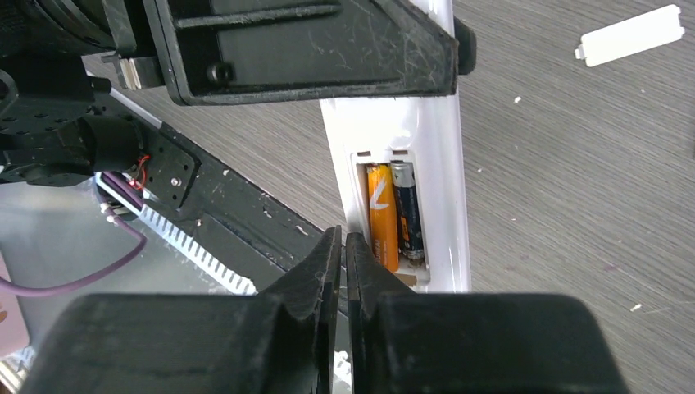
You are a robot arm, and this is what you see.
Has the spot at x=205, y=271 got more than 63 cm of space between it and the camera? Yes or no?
no
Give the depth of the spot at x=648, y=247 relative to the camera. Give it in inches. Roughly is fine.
10
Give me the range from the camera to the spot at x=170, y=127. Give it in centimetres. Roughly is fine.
41
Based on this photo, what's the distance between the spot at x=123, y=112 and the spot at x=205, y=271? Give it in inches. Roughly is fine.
8
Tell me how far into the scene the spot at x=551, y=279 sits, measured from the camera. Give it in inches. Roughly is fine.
11
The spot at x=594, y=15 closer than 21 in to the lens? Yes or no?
yes
